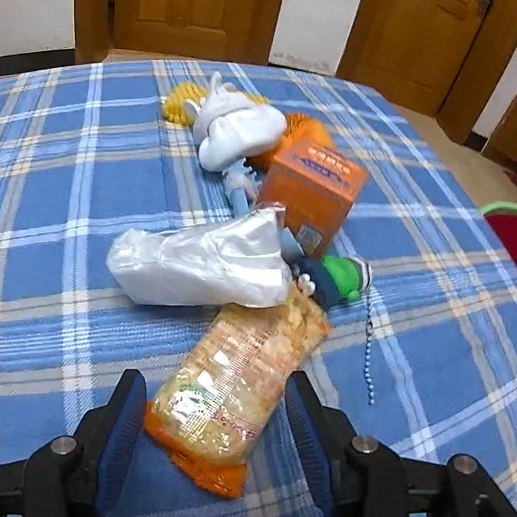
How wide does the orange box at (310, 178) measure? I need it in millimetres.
around 43 millimetres
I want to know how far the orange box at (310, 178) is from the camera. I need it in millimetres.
around 154 millimetres
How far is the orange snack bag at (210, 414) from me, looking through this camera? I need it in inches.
around 5 inches
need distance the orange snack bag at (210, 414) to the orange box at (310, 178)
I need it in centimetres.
around 11 centimetres
